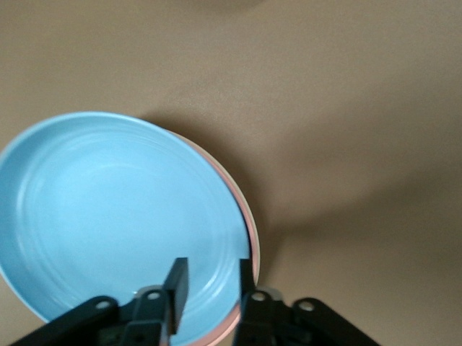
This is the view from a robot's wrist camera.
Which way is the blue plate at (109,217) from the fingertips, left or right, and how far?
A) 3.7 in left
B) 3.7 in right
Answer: A)
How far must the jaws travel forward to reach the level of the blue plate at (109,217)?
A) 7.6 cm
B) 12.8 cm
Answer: A)
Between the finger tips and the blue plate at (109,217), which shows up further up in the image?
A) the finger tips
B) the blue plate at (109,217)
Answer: B)
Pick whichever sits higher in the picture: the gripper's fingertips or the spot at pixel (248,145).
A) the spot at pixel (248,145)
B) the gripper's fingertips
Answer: A)
